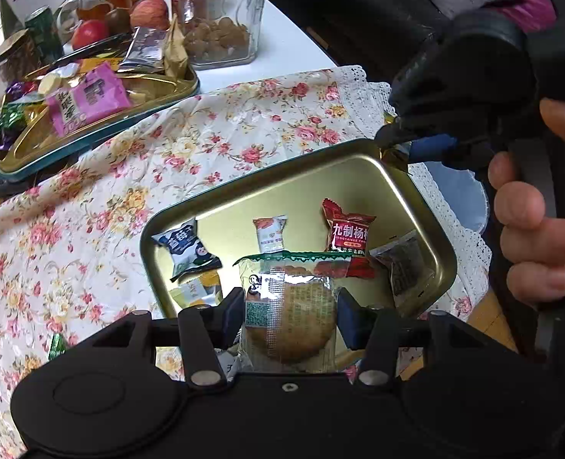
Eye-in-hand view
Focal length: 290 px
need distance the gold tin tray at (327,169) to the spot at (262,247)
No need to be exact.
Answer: 13 cm
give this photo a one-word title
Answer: snacks
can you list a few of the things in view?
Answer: wrapped snacks, trays, a patterned cloth, a glass jar, a black gripper, a hand
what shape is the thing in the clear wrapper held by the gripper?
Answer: it's round and flat, like a disc.
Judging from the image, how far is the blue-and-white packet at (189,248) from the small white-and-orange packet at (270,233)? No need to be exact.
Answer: 8 cm
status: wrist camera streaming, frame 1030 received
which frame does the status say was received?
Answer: the status says frame 1030 was received.
